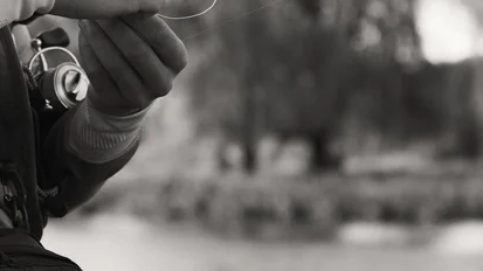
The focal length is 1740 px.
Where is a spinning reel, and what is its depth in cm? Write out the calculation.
Position in the image: (57, 76)
Endpoints: (45, 32), (68, 108)
Apparent span = √((68 − 45)² + (108 − 32)²) = 79 px
True span ≈ 8.0 cm
Depth = focal length × true span ÷ apparent span = 1740 × 8.0 ÷ 79 = 176.2 cm
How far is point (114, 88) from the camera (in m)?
1.636
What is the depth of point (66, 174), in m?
1.739
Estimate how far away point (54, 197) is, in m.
1.741
